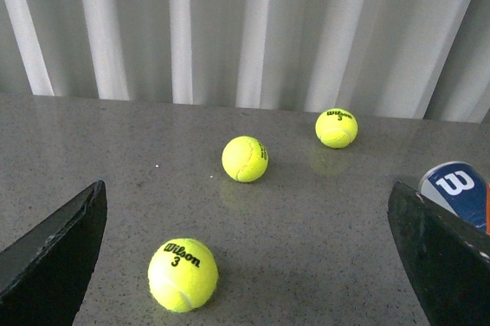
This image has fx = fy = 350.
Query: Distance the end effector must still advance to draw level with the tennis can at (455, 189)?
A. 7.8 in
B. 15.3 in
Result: A. 7.8 in
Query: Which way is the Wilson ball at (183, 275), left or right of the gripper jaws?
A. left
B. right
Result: A. left
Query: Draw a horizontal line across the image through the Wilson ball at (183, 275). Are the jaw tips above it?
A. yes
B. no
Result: A. yes
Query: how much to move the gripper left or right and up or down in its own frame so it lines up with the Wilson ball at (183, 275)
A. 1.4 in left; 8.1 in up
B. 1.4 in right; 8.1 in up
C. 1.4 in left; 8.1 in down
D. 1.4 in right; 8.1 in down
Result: C. 1.4 in left; 8.1 in down
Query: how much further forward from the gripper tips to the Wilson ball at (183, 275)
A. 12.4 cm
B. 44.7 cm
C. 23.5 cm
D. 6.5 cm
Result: A. 12.4 cm
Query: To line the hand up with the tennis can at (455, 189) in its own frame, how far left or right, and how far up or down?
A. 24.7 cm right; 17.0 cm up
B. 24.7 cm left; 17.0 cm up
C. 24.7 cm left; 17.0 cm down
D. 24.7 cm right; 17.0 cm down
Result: D. 24.7 cm right; 17.0 cm down
